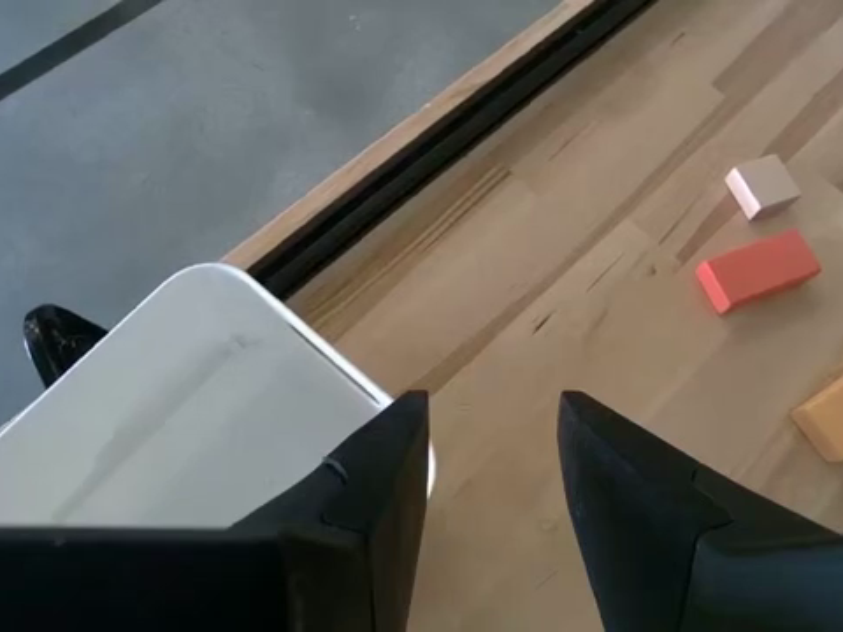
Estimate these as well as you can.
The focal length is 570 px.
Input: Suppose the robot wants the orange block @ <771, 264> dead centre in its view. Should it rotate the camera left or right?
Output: right
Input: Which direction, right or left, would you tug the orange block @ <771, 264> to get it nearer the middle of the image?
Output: left
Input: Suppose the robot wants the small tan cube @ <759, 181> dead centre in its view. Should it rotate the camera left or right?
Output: right
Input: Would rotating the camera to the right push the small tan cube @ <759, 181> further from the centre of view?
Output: no
